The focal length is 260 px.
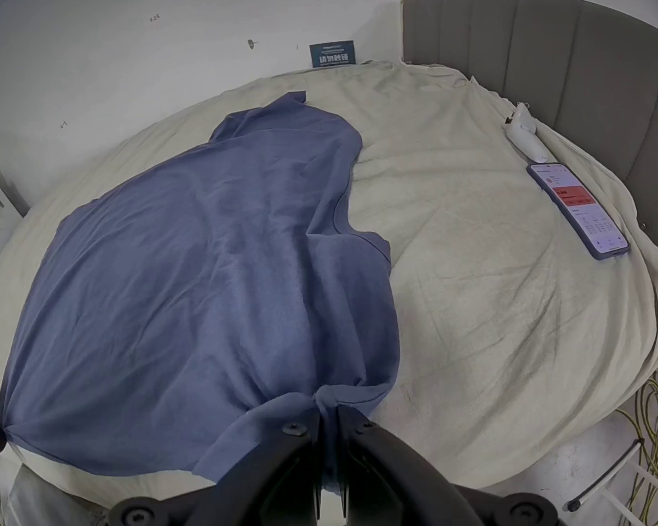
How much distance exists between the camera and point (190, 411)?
0.157 meters

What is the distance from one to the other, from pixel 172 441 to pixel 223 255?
0.549ft

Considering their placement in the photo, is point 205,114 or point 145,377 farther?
point 205,114

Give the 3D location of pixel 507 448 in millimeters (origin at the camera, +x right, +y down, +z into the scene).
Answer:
(120, 119, 116)

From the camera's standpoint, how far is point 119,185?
1.377 ft

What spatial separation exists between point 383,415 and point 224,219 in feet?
0.778

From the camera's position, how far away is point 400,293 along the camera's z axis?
18.9cm

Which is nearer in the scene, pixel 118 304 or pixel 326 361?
pixel 326 361

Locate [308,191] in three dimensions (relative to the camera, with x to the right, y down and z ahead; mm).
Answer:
(-22, -76, 272)

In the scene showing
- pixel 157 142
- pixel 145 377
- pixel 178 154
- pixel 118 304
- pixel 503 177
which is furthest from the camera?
pixel 157 142

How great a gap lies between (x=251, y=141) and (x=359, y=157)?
17.7 cm

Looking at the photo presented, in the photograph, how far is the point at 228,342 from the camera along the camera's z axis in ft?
0.589

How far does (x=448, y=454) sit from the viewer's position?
120mm

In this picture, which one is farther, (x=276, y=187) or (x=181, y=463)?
(x=276, y=187)

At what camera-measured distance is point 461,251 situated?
0.205 meters

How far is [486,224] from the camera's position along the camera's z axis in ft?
0.724

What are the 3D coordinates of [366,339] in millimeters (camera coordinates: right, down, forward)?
(25, 50, 165)

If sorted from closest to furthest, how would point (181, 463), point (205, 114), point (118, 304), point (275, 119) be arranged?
1. point (181, 463)
2. point (118, 304)
3. point (275, 119)
4. point (205, 114)

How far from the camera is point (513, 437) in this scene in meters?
0.117

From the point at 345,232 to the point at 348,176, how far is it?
8.5cm

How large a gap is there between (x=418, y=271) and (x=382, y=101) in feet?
1.306

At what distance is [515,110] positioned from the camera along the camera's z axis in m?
0.304

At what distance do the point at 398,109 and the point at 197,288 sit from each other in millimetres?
423
